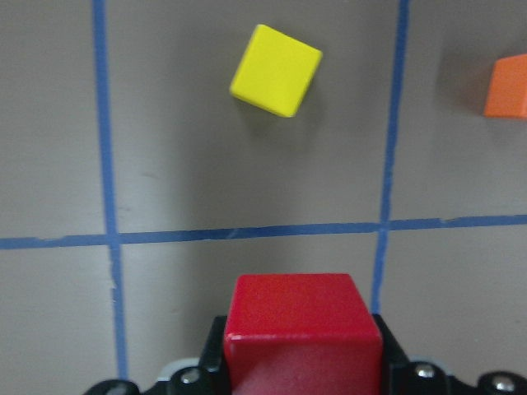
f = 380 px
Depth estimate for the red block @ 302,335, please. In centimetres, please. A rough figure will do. 12 cm
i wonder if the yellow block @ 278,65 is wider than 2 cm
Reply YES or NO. YES
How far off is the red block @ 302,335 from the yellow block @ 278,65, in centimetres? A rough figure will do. 20 cm
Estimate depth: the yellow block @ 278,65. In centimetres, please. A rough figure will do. 27 cm
